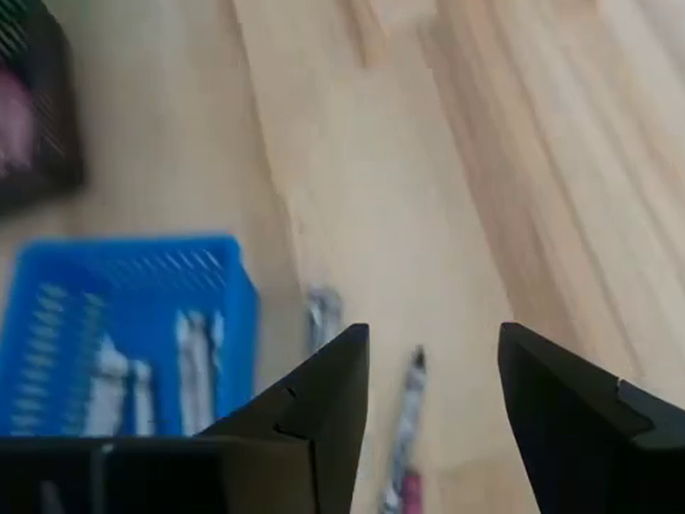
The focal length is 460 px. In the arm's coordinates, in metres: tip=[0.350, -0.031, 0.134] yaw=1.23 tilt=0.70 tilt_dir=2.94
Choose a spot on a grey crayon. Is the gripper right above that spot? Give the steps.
Grey crayon: pixel (415, 383)
Going straight down, the gripper lands at: (445, 383)
Gap right in the image ~ -0.016 m
Gap up in the image ~ 0.000 m
Image right, in the arm's axes = (cos(yaw), sin(yaw)) = (cos(1.23), sin(1.23)) = (0.334, 0.942)
Image up, in the arm's axes = (-sin(yaw), cos(yaw)) = (-0.942, 0.334)
Move = gap right * image right + gap up * image up = -0.016 * (0.334, 0.942) + 0.000 * (-0.942, 0.334) = (-0.005, -0.015) m
Target = tip + move = (0.350, -0.031) + (-0.005, -0.015) = (0.345, -0.046) m
Distance to move = sqrt((-0.005)**2 + (-0.015)**2) = 0.016 m
Lined up (within 0.02 m)? 0.016 < 0.02, so yes
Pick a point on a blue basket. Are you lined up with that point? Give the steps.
Blue basket: pixel (99, 286)
Going straight down, the gripper lands at: (445, 383)
Gap right in the image ~ -0.186 m
Gap up in the image ~ 0.050 m
Image right, in the arm's axes = (cos(yaw), sin(yaw)) = (cos(1.23), sin(1.23)) = (0.334, 0.942)
Image up, in the arm's axes = (-sin(yaw), cos(yaw)) = (-0.942, 0.334)
Move = gap right * image right + gap up * image up = -0.186 * (0.334, 0.942) + 0.050 * (-0.942, 0.334) = (-0.109, -0.159) m
Target = tip + move = (0.350, -0.031) + (-0.109, -0.159) = (0.241, -0.190) m
Distance to move = sqrt((-0.109)**2 + (-0.159)**2) = 0.193 m
Lined up (within 0.02 m)? 0.193 >= 0.02, so no
